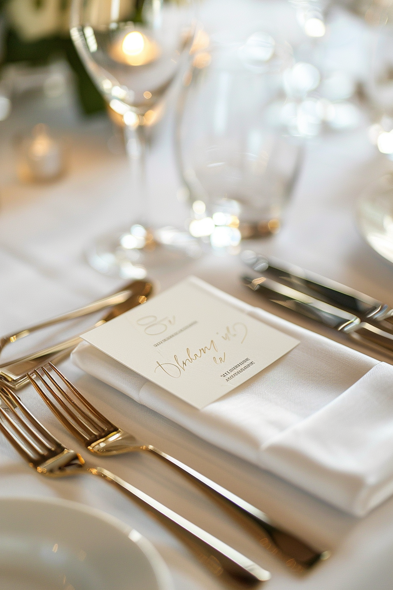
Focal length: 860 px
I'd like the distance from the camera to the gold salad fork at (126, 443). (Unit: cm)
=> 38.0 centimeters
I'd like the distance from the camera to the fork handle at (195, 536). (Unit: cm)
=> 34.4 centimeters
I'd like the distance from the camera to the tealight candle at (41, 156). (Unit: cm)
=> 60.6 centimeters
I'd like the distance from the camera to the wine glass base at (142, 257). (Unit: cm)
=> 53.1 centimeters
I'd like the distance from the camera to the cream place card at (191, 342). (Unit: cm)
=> 41.7 centimeters
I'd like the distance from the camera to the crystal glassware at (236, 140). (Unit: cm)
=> 54.2 centimeters
